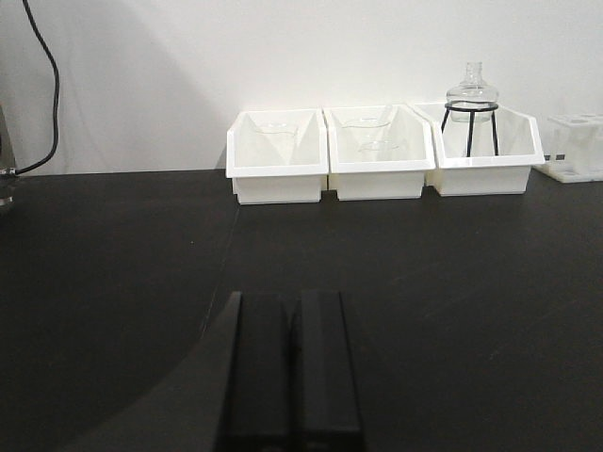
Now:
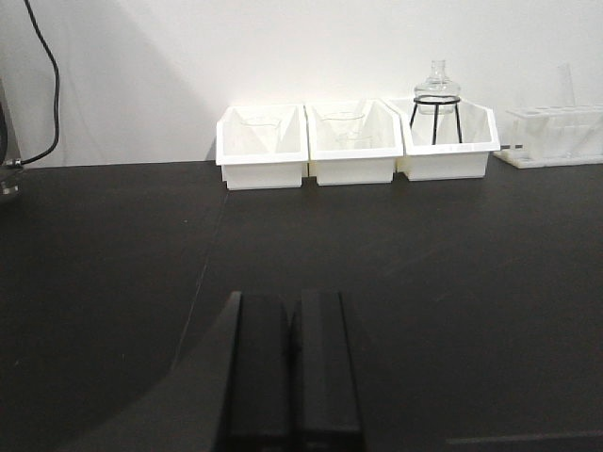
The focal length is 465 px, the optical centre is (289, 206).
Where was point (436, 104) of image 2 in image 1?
[471, 112]
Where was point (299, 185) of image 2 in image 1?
[317, 199]
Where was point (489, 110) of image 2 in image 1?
[531, 119]
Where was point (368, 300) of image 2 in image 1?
[406, 352]
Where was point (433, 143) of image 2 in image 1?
[468, 155]
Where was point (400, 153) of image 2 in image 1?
[432, 165]
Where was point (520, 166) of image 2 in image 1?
[564, 180]
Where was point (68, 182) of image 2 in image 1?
[67, 192]
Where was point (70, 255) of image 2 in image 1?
[60, 282]
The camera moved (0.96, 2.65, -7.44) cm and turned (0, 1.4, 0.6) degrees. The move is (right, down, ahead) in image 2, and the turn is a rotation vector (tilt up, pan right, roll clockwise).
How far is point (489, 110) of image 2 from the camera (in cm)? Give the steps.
Same point in image 1: (531, 119)
Lens distortion: small
Without the rotation = (531, 119) rotated by (0, -1.4, -0.6) degrees = (516, 118)
Parallax in x = 516 − 489 = 27 px
Pixels from centre = 516 − 289 = 227 px
Depth = (focal length × move right − pixels from centre × move ahead) / parallax = (465 × 0.96 − 227 × (-7.44)) / 27 = (446.4 − (-1688.88)) / 27 = 2135.28 / 27 = 79.1 cm
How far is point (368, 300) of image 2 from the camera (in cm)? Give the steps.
Same point in image 1: (406, 352)
Lens distortion: small
Without the rotation = (406, 352) rotated by (0, -1.4, -0.6) degrees = (395, 350)
Parallax in y = 350 − 300 = 50 px
Pixels from centre = 350 − 206 = 144 px
Depth = (focal length × move down − pixels from centre × move ahead) / parallax = (465 × 2.65 − 144 × (-7.44)) / 50 = (1232.25 − (-1071.36)) / 50 = 2303.61 / 50 = 46.1 cm
